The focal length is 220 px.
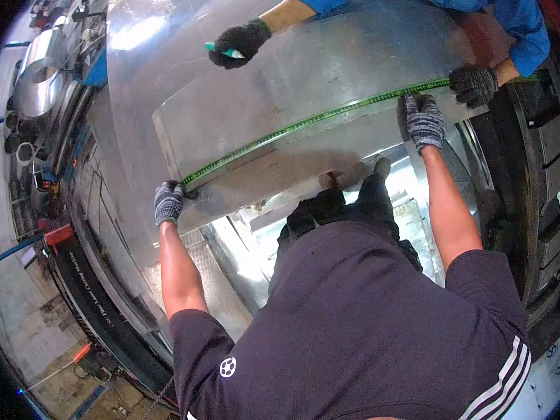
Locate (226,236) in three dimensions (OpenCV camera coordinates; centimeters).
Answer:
(-43.3, 21.2, 170.3)

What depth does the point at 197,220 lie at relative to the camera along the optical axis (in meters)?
0.623

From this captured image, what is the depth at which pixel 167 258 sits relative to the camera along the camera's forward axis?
0.412 meters

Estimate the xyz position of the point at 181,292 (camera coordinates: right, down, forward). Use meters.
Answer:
(-0.193, 0.160, 0.364)

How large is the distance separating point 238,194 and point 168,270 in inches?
10.77

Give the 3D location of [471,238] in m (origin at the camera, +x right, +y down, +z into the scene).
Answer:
(0.346, 0.055, 0.271)

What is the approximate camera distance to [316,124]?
0.476 m

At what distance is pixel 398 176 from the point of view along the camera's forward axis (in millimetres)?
1185

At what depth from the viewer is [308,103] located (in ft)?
1.533

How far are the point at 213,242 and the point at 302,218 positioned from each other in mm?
1376

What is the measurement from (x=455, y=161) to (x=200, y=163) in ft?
5.277

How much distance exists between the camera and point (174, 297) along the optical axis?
0.352 metres

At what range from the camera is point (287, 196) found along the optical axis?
1.454m

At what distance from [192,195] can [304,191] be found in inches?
37.59

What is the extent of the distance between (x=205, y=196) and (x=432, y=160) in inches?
23.16

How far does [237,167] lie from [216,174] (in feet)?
0.221

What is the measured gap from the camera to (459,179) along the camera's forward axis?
1157 mm

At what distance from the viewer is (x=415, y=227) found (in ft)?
4.158
